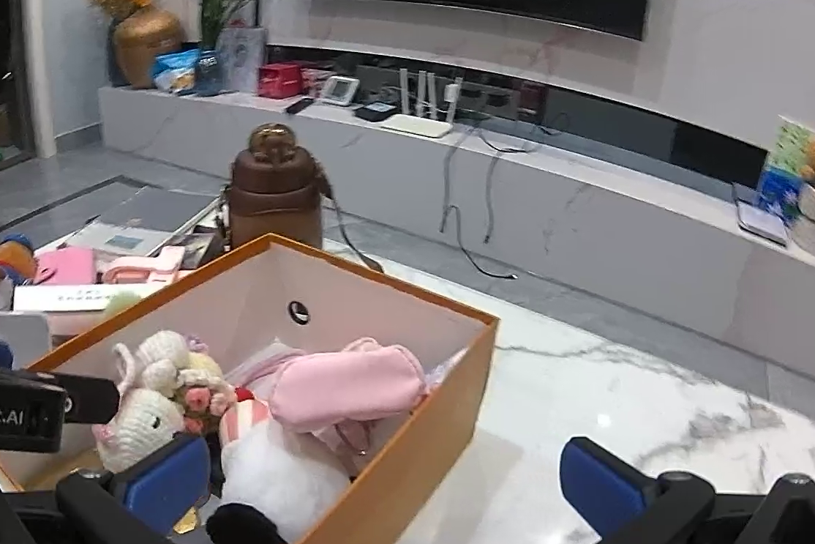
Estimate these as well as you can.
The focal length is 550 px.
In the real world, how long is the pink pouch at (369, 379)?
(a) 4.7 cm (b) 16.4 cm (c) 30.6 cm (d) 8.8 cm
d
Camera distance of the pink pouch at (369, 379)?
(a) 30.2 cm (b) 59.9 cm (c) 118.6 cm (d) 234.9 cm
a
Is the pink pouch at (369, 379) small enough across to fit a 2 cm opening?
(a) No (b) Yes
a
